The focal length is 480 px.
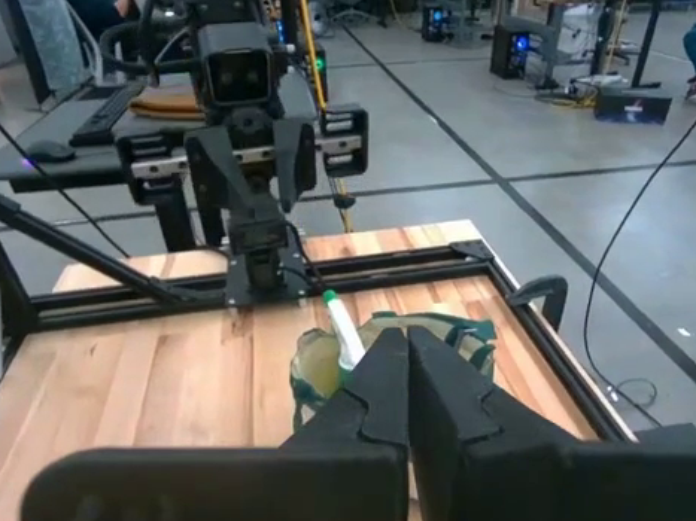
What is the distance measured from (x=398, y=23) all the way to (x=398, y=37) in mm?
893

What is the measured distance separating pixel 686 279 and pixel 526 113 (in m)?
2.510

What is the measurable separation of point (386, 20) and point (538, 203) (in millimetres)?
5700

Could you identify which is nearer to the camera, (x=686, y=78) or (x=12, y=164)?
(x=12, y=164)

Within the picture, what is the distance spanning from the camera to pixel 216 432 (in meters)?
0.566

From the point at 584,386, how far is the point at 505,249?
6.403ft

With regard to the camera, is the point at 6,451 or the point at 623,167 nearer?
the point at 6,451

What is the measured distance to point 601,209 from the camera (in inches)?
109.41

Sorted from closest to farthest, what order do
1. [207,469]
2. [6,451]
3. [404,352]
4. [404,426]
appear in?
[207,469] → [404,426] → [404,352] → [6,451]

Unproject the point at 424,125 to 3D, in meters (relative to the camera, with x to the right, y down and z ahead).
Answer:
(0.650, -1.147, 4.105)

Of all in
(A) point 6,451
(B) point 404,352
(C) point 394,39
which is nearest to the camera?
(B) point 404,352

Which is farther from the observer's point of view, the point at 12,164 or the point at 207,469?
the point at 12,164

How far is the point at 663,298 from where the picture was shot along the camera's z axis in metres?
2.083

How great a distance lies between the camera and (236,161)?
1.098 feet

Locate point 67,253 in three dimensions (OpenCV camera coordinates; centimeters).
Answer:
(-38.3, -0.9, 66.4)

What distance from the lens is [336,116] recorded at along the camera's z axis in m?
0.387

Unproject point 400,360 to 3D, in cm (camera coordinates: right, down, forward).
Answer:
(0.9, 1.8, 8.4)

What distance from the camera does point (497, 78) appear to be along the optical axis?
17.307 feet

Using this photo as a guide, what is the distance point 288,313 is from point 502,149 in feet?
10.665

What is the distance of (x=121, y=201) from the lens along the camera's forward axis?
3.032 meters

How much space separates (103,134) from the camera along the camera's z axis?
1.201 m

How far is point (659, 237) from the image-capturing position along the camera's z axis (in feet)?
8.215

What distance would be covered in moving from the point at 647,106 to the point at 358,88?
268.3cm
